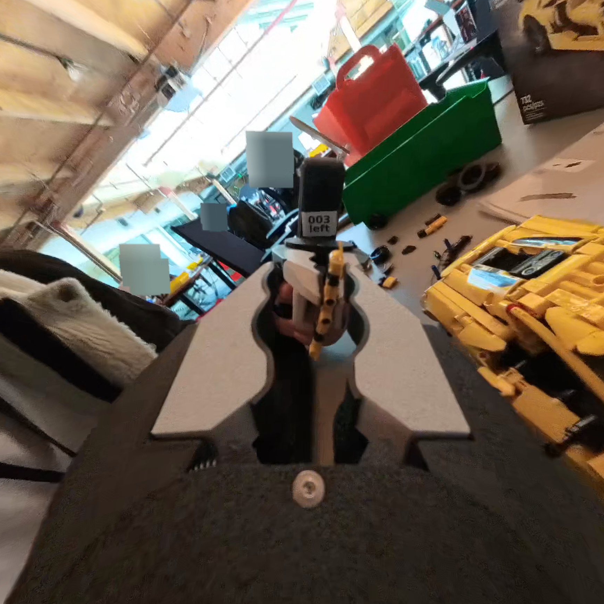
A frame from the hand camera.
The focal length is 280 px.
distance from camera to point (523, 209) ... 292 millimetres.
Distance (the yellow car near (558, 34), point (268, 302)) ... 520 millimetres.
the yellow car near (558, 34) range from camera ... 326 millimetres.
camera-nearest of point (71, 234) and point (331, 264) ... Point (331, 264).
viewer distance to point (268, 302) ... 107 millimetres.
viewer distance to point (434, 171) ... 492 millimetres.
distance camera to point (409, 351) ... 82 millimetres.
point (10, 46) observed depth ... 2834 millimetres.
